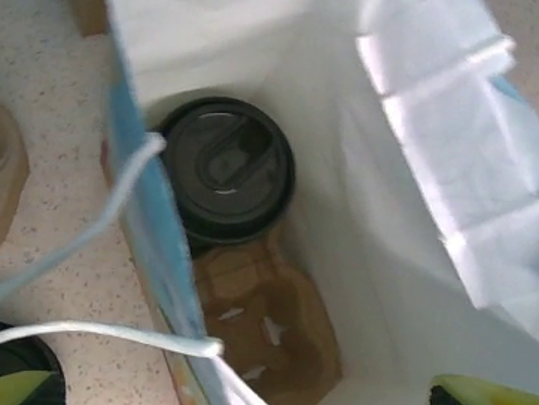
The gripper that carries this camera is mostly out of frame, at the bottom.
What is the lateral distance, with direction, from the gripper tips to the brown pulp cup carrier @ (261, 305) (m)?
Best guess: 0.013 m to the right.

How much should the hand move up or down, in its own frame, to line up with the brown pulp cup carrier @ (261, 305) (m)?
It's 0.187 m down.

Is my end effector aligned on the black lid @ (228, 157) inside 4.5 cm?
no

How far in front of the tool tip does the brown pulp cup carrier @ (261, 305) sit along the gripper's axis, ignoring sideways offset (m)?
That'd be 0.261 m.

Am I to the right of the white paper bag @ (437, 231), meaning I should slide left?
no

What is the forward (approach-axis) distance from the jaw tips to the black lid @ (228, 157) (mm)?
Around 235 mm forward.

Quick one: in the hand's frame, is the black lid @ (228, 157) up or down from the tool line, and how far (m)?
For the arm to point straight at the black lid @ (228, 157), its up/down shift in the gripper's frame is 0.061 m down.

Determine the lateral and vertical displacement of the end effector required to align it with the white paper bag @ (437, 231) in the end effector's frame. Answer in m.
Shift 0.086 m to the right and 0.061 m down.

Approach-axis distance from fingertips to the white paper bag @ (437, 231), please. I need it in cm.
Approximately 15.6 cm.

